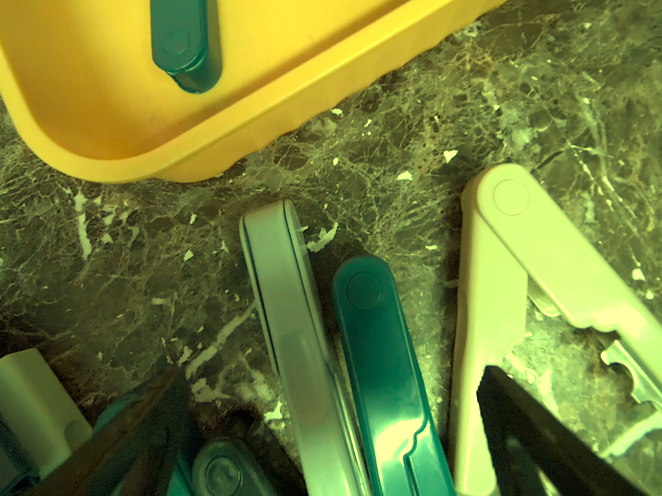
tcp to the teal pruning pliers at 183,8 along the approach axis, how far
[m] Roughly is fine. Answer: 0.14 m
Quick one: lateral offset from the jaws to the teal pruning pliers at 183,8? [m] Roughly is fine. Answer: left by 0.08 m
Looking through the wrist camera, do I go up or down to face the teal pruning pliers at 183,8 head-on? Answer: up
